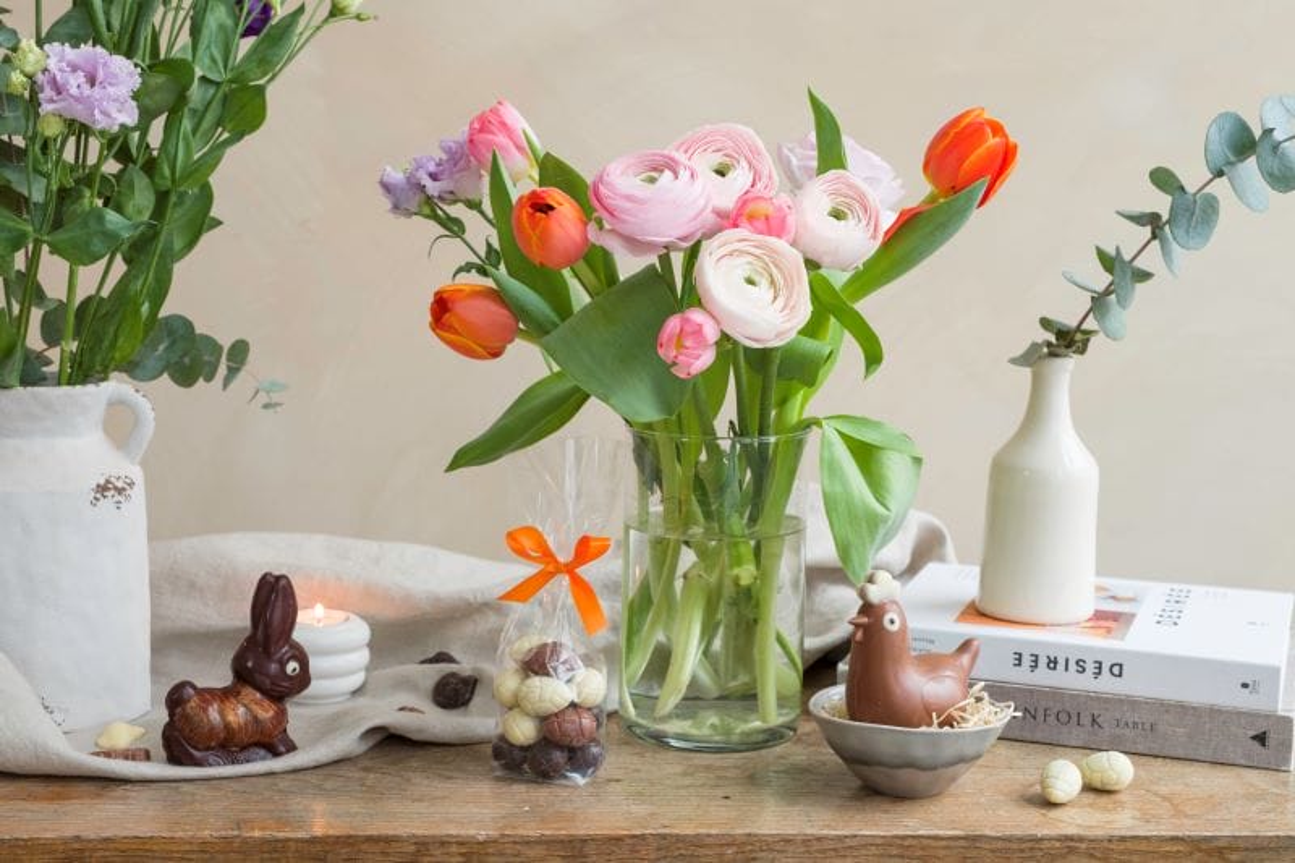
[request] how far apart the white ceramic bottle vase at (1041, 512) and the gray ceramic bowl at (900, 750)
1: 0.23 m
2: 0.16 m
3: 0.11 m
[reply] 1
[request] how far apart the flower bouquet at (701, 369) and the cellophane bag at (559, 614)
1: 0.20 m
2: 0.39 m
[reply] 1
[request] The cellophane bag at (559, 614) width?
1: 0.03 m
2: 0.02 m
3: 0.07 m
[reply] 3
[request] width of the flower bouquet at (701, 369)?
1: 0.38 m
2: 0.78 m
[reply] 1
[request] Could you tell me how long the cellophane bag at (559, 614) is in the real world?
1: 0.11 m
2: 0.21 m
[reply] 2
